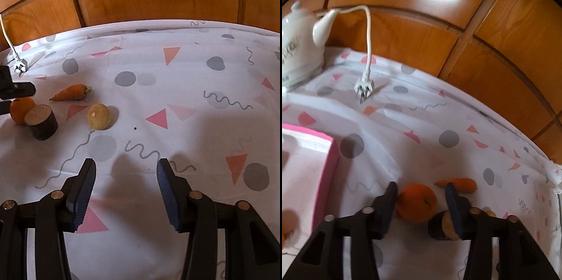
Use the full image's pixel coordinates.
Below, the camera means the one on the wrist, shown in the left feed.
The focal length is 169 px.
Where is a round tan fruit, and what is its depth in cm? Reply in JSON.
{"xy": [99, 116], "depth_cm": 17.3}
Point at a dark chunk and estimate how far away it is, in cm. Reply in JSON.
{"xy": [42, 122], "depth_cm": 16.9}
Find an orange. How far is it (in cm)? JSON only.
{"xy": [21, 109], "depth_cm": 18.7}
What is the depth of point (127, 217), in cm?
11.5
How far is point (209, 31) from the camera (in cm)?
29.0
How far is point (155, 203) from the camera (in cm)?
12.0
